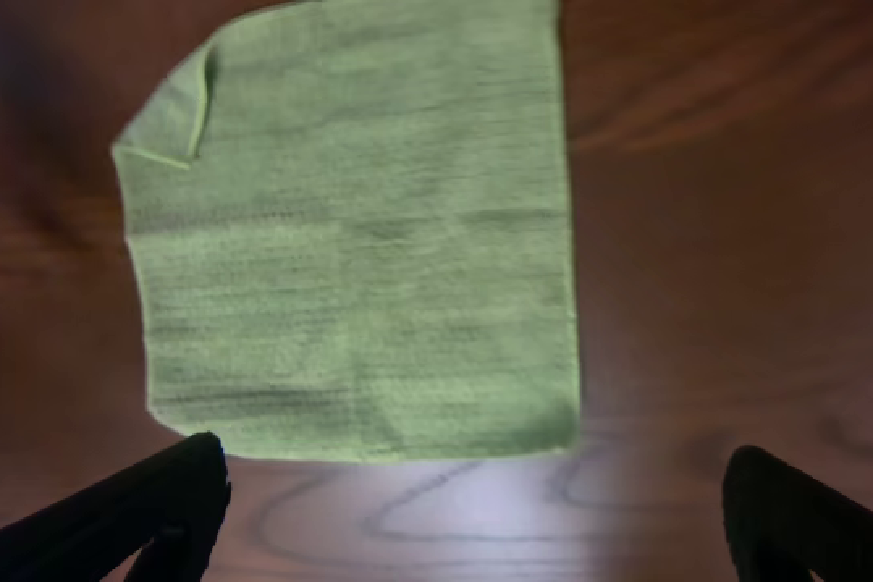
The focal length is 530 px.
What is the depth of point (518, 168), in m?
0.320
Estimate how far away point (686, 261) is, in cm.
31.6
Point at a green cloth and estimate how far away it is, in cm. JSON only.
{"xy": [341, 160], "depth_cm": 33.5}
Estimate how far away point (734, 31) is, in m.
0.289
